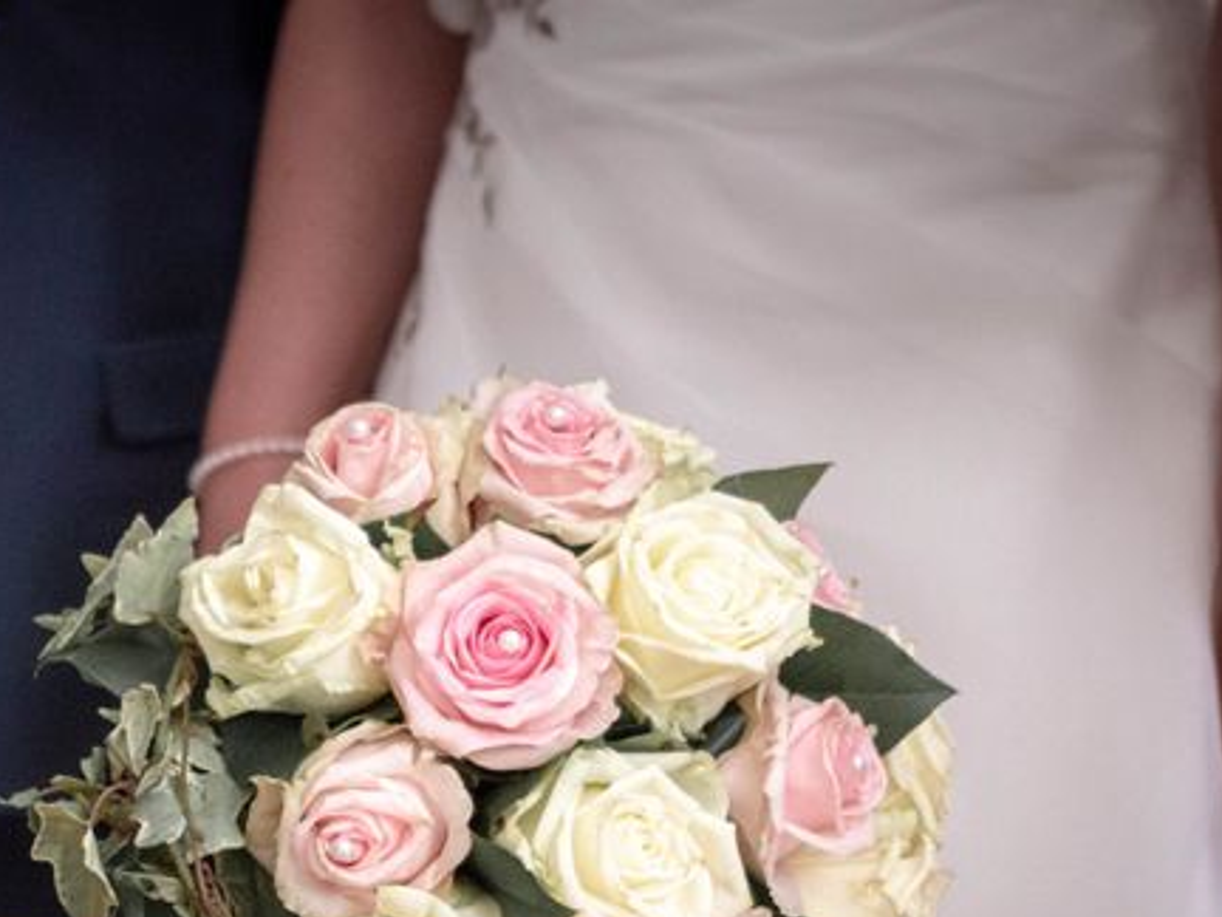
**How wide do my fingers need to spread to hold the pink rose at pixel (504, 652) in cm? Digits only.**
5.7

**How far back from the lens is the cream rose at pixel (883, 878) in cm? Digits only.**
121.8

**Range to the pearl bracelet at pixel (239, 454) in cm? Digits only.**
182.3

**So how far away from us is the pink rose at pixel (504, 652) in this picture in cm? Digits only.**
116.4

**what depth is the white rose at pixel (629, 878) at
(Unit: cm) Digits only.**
115.6

